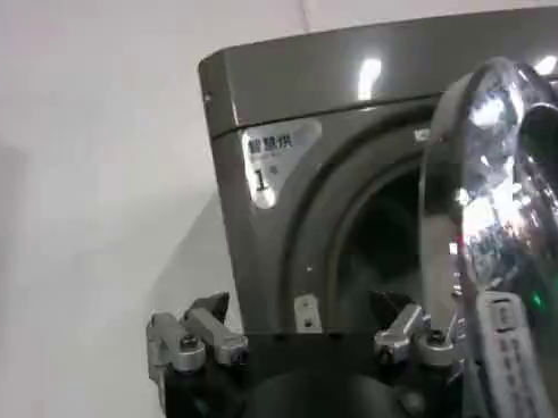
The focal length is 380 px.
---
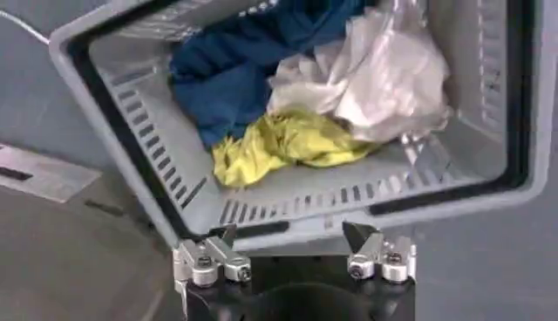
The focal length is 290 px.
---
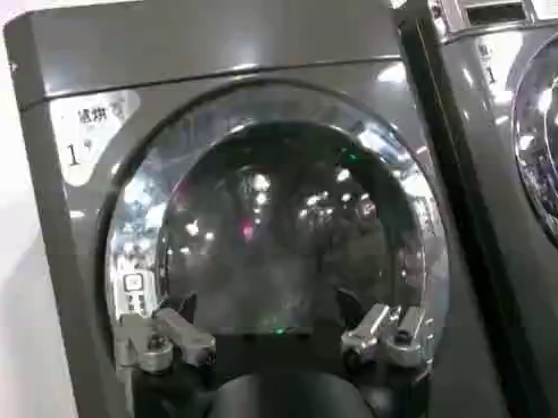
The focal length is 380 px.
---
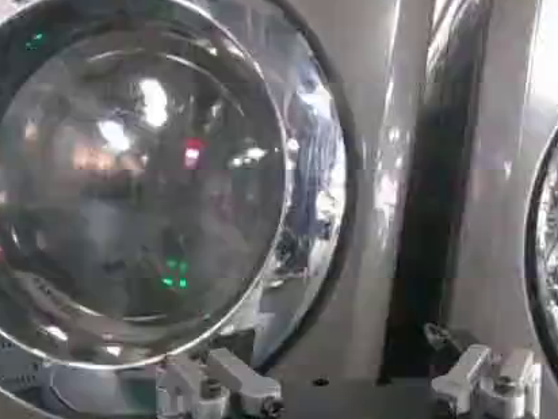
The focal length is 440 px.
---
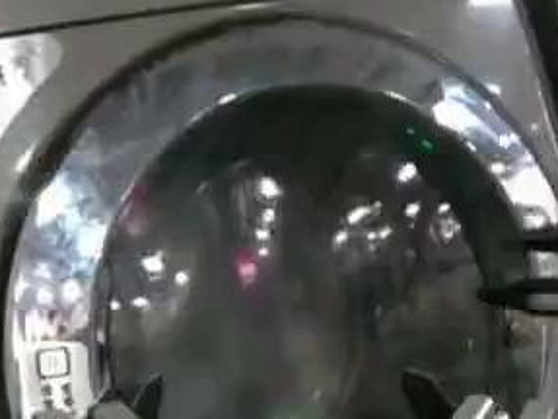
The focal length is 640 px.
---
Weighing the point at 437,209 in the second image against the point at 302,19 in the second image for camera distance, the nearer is the point at 437,209 in the second image.
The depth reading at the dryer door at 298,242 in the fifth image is 60.7 cm.
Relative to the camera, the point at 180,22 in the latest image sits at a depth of 58.0 cm.
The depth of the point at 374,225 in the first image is 57.0 cm.
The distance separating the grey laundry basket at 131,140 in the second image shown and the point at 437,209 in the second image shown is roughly 44.8 cm.
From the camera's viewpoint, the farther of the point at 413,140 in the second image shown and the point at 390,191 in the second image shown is the point at 413,140 in the second image shown.
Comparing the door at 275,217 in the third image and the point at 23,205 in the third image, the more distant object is the point at 23,205 in the third image.
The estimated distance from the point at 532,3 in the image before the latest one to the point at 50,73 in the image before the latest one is 61.1 cm.
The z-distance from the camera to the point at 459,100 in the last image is 62.9 cm.
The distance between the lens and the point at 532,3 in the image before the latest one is 52.1 cm.
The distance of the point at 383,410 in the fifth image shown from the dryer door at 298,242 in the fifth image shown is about 17.4 cm.
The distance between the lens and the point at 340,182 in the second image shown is 50.2 cm.
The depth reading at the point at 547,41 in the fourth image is 51.8 cm.
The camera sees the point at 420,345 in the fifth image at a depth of 61.6 cm.
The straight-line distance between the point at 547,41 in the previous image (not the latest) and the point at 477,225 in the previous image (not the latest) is 24.1 cm.
